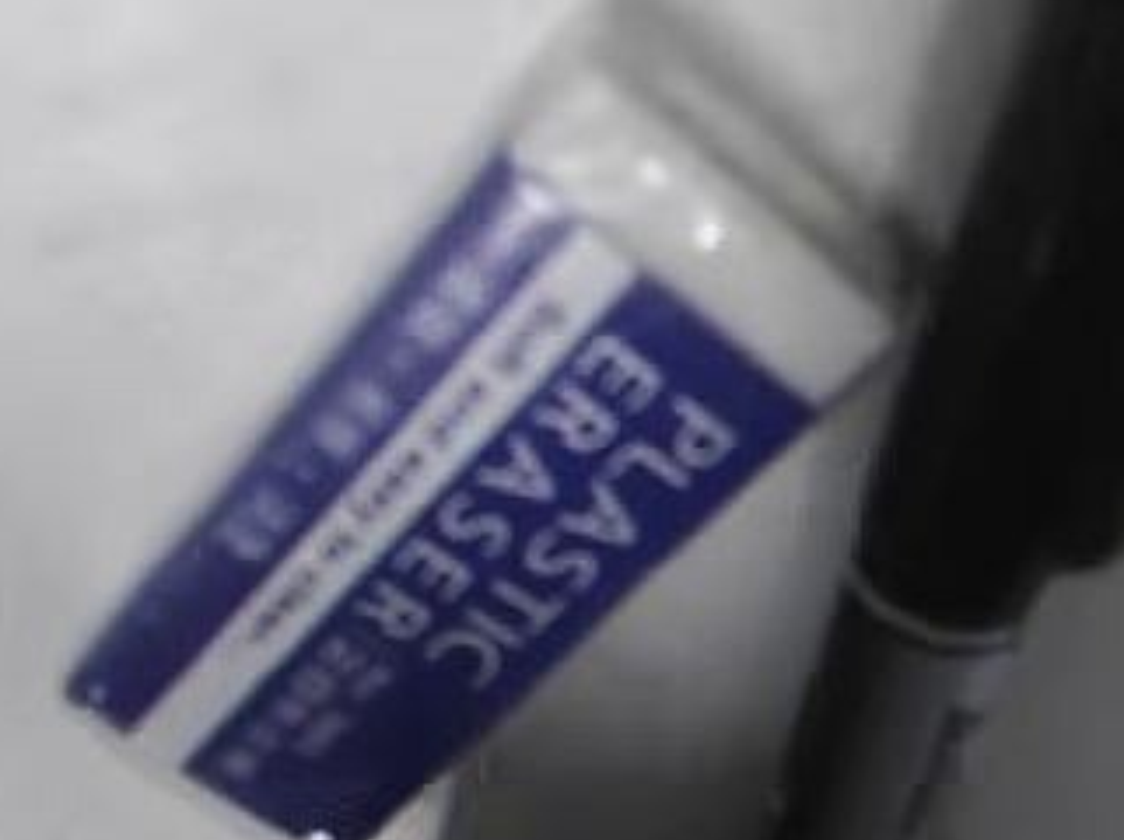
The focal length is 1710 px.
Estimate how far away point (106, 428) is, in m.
0.10
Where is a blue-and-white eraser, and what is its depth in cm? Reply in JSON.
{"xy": [614, 327], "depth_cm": 8.4}
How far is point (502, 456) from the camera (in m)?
0.09
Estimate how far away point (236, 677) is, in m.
0.10
